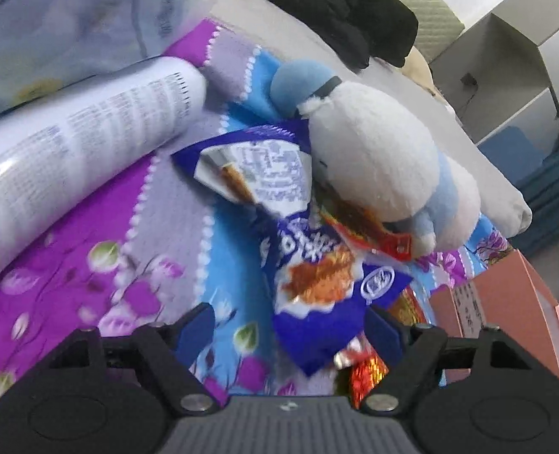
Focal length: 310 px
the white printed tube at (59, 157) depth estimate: 10.4 cm.
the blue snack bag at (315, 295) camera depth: 17.9 cm.
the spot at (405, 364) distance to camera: 7.3 cm.
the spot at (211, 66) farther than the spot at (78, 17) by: 14.5 cm.
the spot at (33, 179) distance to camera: 9.4 cm.
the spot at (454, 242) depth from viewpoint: 30.1 cm.
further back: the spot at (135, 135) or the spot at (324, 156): The spot at (324, 156).
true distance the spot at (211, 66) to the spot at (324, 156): 11.6 cm.
